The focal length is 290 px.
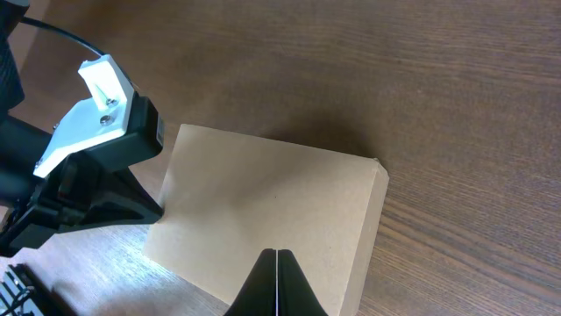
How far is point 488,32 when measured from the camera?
27.8cm

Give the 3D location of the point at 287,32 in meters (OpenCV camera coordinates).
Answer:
(0.014, -0.170, 0.385)

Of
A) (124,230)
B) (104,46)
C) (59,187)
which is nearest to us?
(59,187)

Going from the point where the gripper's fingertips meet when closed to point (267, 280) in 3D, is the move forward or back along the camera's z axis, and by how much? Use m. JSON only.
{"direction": "back", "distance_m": 0.024}

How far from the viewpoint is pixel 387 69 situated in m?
0.314

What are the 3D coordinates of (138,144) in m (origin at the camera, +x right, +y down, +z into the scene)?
(-0.090, -0.008, 0.182)

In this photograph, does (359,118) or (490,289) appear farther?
(359,118)

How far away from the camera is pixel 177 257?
25.7 centimetres

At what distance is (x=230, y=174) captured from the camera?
0.249 meters

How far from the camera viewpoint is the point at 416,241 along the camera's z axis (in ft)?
0.874

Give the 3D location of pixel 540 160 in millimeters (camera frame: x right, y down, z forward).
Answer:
(223, 3, 240)

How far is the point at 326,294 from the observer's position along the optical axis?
19.5 centimetres

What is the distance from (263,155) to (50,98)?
0.650 m

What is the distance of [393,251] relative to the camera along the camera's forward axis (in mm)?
273

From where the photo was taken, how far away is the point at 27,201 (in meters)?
0.183

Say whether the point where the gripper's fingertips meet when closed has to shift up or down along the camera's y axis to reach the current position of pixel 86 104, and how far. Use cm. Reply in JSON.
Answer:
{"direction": "up", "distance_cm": 7.2}

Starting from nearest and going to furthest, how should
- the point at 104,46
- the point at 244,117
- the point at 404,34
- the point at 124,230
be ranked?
the point at 404,34 < the point at 244,117 < the point at 124,230 < the point at 104,46

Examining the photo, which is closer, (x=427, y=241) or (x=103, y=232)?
(x=427, y=241)

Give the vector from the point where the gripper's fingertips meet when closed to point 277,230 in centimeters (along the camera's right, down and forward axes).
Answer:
(0.0, 2.2, 12.5)

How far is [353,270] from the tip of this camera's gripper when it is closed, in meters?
0.125

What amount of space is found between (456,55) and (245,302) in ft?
1.060

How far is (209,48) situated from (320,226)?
352mm

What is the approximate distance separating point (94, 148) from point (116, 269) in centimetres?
33.0

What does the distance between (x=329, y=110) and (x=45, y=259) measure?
573mm

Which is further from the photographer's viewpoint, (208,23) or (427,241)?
(208,23)

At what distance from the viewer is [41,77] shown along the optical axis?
67.6 centimetres

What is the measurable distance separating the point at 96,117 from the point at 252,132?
20.7 cm
